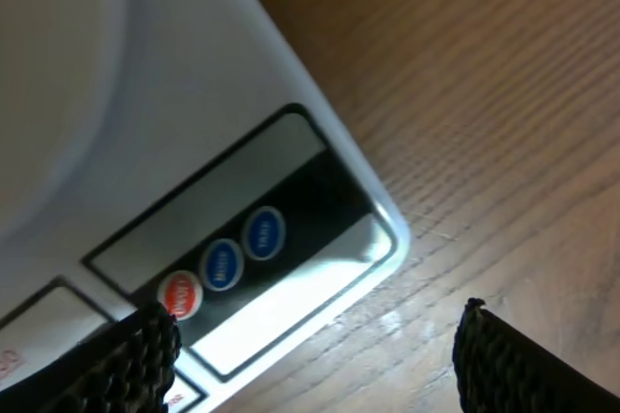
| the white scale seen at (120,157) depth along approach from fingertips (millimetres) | 18 |
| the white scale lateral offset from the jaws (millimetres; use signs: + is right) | -46 |
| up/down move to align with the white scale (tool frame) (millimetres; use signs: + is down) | -37 |
